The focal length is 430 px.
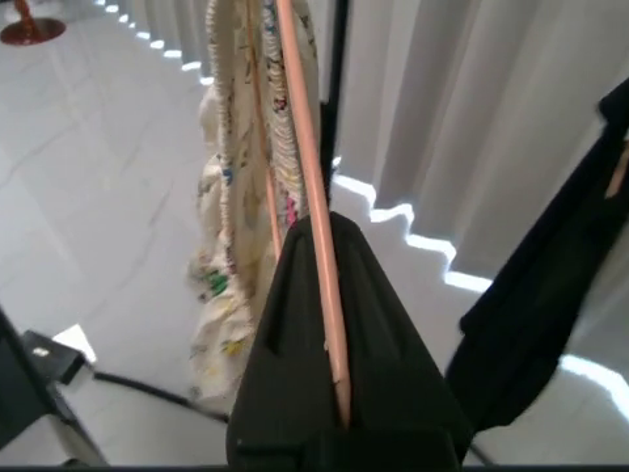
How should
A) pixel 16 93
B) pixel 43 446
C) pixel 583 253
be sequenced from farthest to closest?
pixel 16 93
pixel 583 253
pixel 43 446

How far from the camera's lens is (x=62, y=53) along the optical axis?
87.53 inches

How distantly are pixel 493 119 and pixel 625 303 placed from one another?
0.52 meters

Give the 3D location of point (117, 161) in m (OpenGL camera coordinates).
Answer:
(-0.810, 0.304, -1.687)

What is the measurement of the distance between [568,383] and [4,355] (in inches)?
51.31

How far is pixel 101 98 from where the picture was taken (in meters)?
1.96

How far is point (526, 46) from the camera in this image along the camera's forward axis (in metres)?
0.92

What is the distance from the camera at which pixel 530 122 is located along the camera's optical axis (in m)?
0.99

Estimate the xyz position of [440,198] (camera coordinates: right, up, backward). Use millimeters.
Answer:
(381, 113, -1314)

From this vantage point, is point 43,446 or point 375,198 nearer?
point 43,446

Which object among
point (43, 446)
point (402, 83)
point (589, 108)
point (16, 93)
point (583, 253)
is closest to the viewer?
point (43, 446)

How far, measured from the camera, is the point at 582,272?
0.49m

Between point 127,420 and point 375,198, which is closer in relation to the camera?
point 127,420

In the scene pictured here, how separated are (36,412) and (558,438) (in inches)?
47.54

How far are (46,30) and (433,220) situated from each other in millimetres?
2456

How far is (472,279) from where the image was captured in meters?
1.34

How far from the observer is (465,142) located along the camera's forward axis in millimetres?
1154

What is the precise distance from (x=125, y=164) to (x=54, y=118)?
21.02 inches

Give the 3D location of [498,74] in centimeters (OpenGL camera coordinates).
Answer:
(42.2, 37.2, -100.0)

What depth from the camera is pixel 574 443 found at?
1.11m

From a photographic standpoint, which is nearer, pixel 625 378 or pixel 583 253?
pixel 583 253

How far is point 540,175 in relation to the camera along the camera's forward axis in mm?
1026

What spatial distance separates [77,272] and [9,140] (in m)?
0.89
